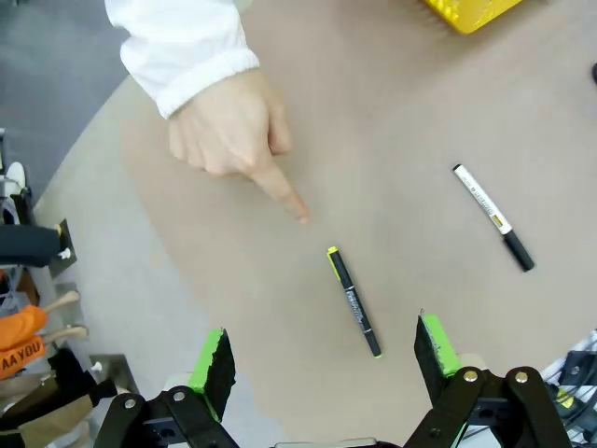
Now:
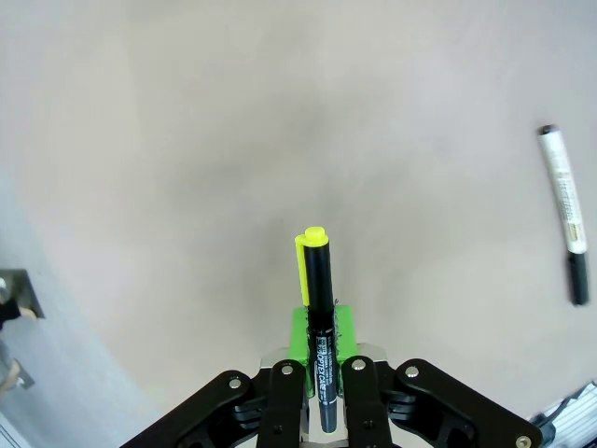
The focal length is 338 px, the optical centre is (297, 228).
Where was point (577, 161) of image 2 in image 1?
[487, 177]
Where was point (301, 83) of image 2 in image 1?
[322, 178]
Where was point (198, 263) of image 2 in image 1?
[284, 278]
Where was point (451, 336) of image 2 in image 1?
[436, 303]
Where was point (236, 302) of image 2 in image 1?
[306, 298]
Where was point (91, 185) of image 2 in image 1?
[221, 243]
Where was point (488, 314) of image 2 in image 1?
[456, 285]
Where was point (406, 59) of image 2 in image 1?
[368, 154]
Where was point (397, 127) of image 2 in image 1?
[371, 189]
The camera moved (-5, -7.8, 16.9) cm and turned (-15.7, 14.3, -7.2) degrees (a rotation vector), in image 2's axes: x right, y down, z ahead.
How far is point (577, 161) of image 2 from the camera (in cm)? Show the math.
In image 1: (487, 177)
Lens distortion: too large to triangulate
Depth by eye ≈ 15.8 cm
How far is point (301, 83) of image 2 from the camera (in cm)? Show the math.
In image 1: (322, 178)
Lens distortion: too large to triangulate
Depth by eye ≈ 16.3 cm
